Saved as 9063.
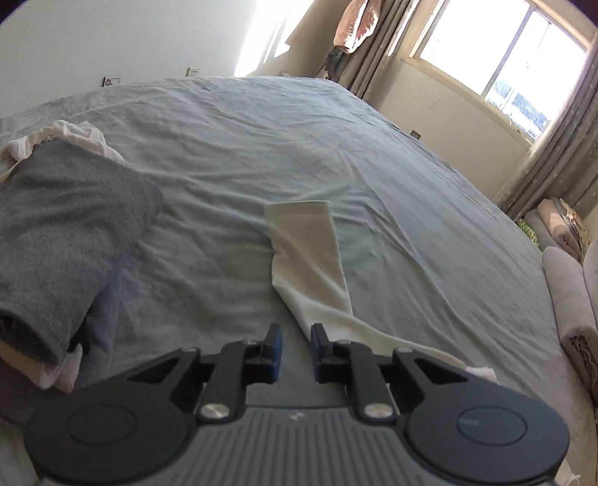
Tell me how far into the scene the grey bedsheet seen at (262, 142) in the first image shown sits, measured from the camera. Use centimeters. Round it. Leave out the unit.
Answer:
52
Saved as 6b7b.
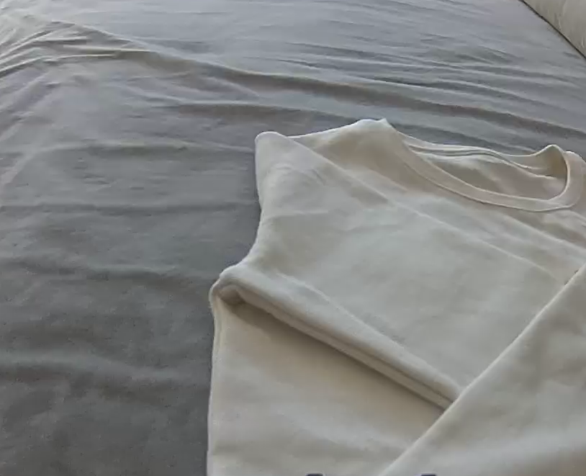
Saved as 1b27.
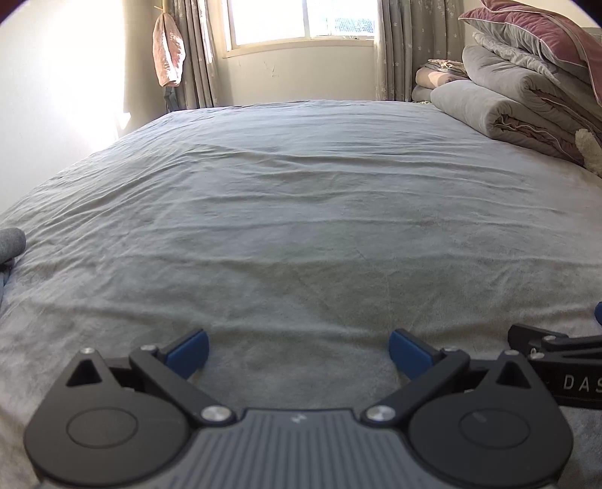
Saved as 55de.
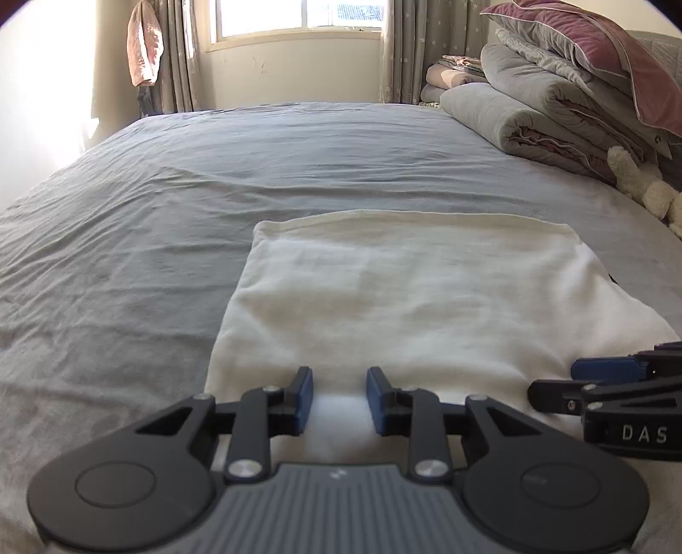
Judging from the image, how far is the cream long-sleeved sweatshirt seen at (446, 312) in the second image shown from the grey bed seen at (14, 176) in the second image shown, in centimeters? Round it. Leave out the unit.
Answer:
27
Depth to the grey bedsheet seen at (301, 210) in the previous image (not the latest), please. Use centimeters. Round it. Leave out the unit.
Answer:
26
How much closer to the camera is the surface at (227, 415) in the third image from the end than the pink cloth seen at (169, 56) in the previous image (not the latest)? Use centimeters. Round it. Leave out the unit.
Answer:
143
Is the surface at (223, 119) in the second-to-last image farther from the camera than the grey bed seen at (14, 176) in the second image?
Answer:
yep
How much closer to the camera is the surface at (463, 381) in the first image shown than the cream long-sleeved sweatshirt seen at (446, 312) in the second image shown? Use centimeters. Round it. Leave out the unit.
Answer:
16
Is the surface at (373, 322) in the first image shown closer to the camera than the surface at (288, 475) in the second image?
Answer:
nope
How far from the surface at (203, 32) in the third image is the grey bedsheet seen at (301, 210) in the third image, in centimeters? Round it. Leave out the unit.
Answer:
250
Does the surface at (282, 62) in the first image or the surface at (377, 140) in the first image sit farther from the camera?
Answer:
surface at (282, 62) in the first image
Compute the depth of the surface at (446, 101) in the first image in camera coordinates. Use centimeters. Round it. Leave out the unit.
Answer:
177
